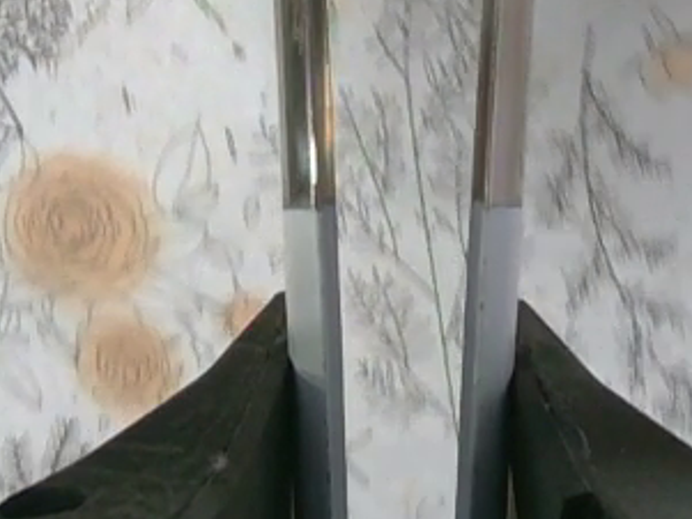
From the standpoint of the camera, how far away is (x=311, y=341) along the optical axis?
0.113 m

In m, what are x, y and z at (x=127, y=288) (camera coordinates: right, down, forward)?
(-0.059, 0.007, 0.275)

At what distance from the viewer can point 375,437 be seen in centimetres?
29.0

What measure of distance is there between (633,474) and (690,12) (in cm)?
18.9

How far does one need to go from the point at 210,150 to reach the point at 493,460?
0.543ft

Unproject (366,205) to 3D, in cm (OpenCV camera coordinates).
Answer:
(0.6, -1.5, 26.3)

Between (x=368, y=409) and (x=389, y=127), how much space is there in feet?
0.273

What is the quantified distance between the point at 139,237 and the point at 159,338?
3.0 centimetres

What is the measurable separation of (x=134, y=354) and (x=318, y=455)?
0.180 metres

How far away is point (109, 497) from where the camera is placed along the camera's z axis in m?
0.076

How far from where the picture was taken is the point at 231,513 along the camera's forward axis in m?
0.074

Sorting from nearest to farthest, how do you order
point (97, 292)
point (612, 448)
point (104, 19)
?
point (612, 448), point (104, 19), point (97, 292)

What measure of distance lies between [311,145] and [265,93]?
0.144 metres

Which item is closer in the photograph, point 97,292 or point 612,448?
point 612,448

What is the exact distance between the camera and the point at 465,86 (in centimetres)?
25.0

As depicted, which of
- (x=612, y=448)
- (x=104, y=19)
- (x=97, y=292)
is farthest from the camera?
(x=97, y=292)

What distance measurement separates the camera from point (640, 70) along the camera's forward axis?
247 millimetres

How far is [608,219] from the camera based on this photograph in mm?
262

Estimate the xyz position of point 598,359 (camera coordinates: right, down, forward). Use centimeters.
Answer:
(7.1, 2.8, 27.8)

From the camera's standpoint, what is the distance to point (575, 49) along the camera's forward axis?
0.245 metres

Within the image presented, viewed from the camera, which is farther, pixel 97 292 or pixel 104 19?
pixel 97 292

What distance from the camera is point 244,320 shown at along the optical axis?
0.278 meters
